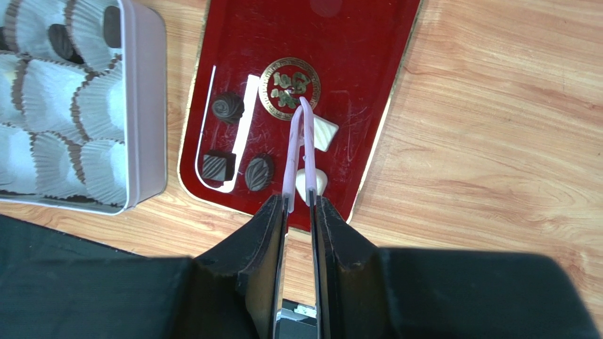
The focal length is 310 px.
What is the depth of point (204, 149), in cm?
29.3
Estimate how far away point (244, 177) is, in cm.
29.2
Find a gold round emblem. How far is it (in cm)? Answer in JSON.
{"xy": [289, 81], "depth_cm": 27.2}
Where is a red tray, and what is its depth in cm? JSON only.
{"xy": [336, 40], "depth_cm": 26.1}
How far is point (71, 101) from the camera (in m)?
0.276
